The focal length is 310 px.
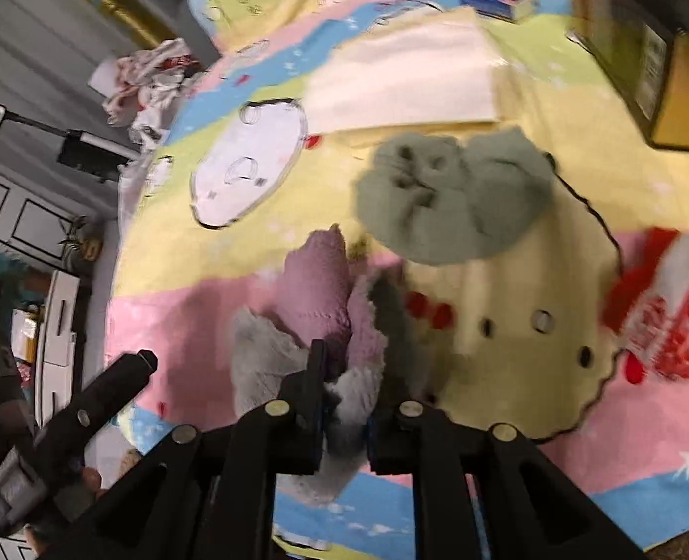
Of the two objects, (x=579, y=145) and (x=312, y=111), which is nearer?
(x=579, y=145)

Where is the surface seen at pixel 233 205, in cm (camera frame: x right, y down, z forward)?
(-9.8, -6.6, 24.9)

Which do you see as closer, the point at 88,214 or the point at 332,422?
the point at 332,422

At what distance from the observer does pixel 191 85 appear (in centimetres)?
50.5

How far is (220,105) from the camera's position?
343 millimetres

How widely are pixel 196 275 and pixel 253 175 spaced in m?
0.101

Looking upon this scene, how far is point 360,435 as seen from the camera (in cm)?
8.2

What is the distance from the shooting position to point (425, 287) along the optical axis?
145mm

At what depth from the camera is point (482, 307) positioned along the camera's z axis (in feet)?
0.415

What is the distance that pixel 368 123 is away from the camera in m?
0.161

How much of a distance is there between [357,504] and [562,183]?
0.637 ft

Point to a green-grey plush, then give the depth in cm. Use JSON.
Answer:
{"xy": [451, 198], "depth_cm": 11.9}

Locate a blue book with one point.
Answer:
[500, 0]

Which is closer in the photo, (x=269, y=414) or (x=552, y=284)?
(x=269, y=414)

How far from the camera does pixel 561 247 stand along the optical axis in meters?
0.116

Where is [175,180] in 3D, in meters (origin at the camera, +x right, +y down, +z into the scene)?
(-0.211, -0.123, 0.322)

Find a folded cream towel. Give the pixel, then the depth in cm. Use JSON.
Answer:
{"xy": [406, 79], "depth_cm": 13.5}

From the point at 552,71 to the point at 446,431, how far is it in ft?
0.779

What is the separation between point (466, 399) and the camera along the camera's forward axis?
11.4cm

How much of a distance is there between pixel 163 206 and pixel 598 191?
0.410m
